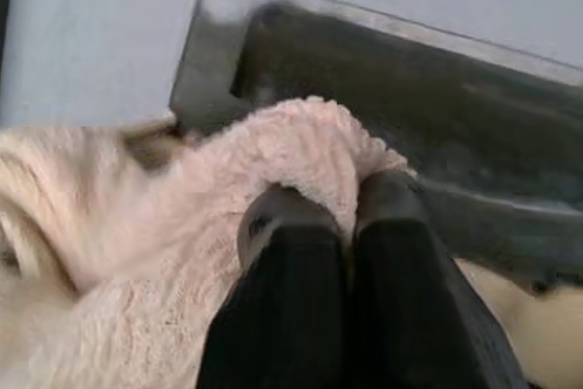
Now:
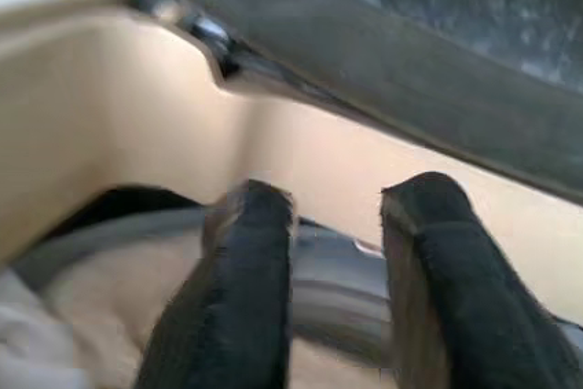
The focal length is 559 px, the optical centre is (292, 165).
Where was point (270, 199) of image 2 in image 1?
on the gripper
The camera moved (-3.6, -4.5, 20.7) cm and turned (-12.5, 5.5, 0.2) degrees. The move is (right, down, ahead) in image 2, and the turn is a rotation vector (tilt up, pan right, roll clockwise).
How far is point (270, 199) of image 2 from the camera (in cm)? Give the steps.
Match in image 1: it moves with the camera, so can't triangulate
Estimated depth ≈ 8.1 cm
